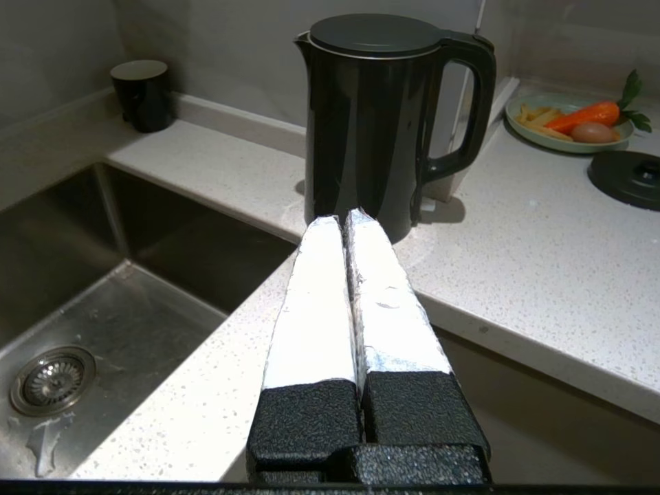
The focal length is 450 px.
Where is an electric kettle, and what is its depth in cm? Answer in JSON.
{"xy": [370, 117], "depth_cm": 43.3}
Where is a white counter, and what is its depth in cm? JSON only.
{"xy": [548, 261], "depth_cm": 51.7}
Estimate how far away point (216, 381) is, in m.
0.39
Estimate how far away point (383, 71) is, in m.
0.40
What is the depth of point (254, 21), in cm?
62.3
